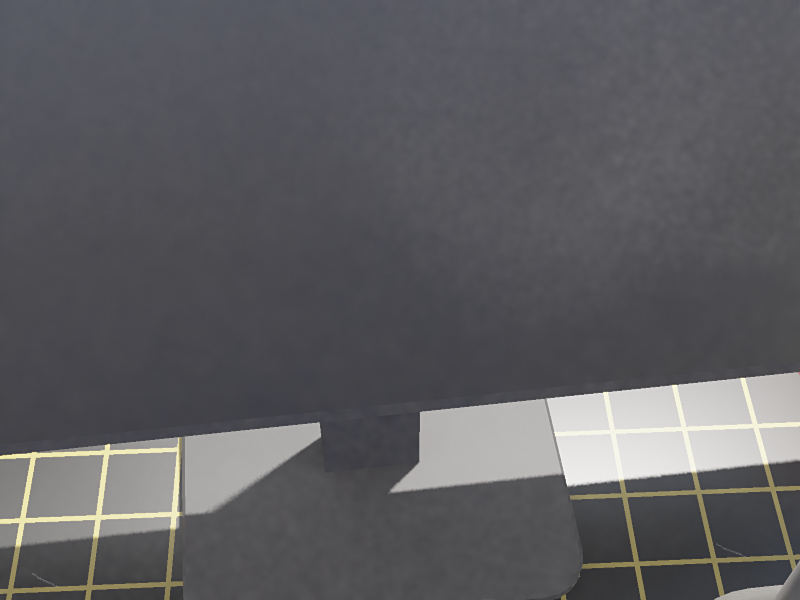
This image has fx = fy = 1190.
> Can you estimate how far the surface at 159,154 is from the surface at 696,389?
402 mm
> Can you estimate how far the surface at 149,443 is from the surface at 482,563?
213 mm
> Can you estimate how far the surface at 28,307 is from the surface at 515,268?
220 mm
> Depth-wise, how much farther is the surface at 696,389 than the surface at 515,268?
186 mm
